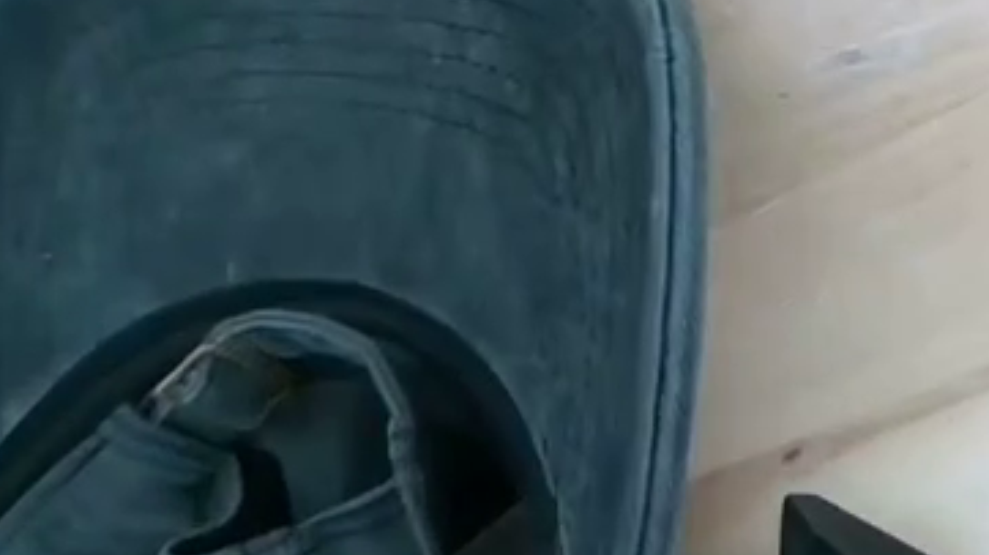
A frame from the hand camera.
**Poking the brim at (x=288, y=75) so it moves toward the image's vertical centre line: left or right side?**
left

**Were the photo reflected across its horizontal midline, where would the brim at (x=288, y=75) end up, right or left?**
left

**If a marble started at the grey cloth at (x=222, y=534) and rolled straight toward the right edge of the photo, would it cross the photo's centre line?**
yes

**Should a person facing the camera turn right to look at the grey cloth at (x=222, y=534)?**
yes

